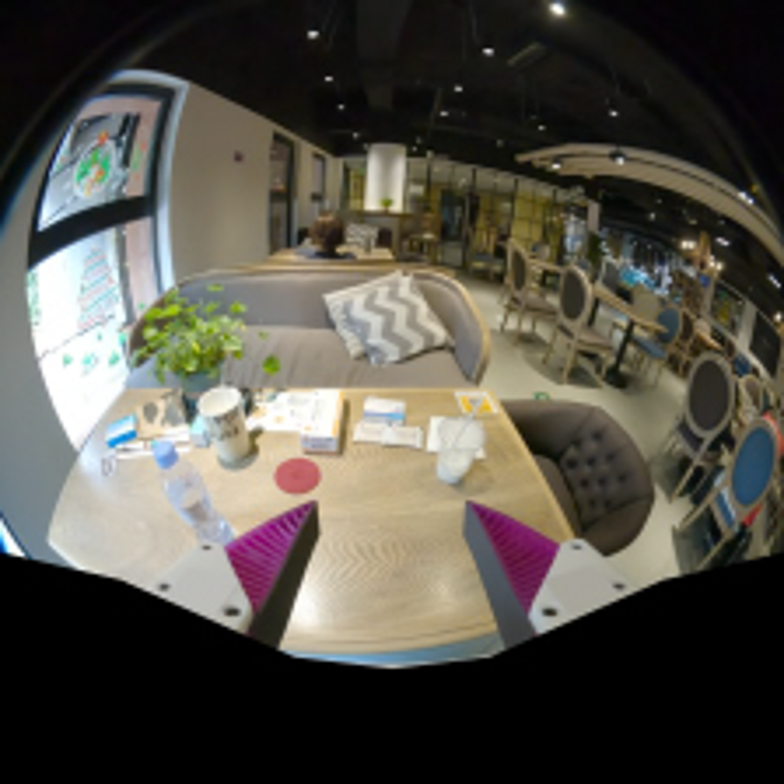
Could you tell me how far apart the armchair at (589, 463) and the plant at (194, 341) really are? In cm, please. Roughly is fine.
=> It comes to 118 centimetres.
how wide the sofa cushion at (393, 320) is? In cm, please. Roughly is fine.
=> Something like 35 centimetres.
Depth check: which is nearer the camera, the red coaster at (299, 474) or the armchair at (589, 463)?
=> Closer: the red coaster
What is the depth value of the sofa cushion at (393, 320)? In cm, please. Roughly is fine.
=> I'd say 138 centimetres.
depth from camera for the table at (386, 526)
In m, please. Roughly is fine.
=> That's 0.48 metres.
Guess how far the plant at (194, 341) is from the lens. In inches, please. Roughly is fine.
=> The plant at (194, 341) sits about 22 inches away.
